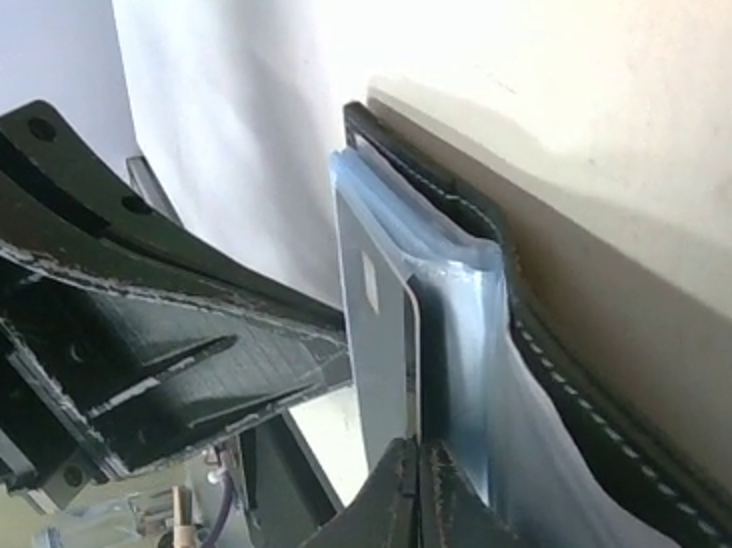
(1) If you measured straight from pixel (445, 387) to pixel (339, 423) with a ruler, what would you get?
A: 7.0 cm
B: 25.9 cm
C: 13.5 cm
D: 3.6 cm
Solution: C
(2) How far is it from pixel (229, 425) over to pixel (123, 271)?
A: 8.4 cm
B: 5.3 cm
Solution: B
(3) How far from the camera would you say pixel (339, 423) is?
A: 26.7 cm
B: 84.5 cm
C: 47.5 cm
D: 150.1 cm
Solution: A
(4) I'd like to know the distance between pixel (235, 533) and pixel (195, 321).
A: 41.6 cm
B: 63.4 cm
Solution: A
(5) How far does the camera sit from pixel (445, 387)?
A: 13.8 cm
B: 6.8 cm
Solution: A
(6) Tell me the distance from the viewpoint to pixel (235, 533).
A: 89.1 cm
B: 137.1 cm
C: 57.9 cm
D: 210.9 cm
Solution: C
